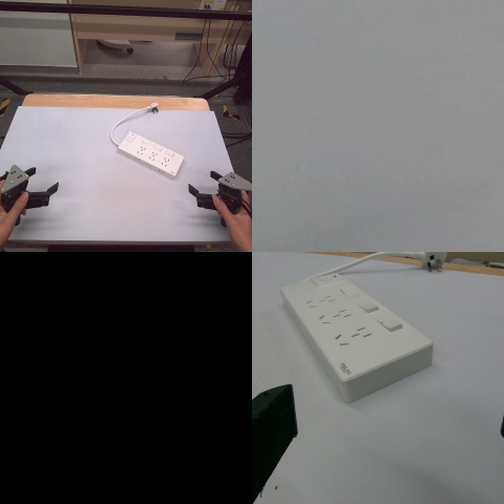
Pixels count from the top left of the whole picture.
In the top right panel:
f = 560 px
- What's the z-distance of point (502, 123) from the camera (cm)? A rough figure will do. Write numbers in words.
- twenty-four centimetres
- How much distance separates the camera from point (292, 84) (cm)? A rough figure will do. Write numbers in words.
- twenty-seven centimetres
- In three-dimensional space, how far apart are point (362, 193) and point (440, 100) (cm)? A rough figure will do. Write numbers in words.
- seven centimetres
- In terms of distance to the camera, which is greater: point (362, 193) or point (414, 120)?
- point (414, 120)
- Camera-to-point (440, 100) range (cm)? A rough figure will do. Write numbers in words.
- twenty-six centimetres
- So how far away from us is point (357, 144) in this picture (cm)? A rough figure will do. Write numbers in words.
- twenty-three centimetres
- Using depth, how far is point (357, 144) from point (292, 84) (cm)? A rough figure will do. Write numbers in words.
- five centimetres
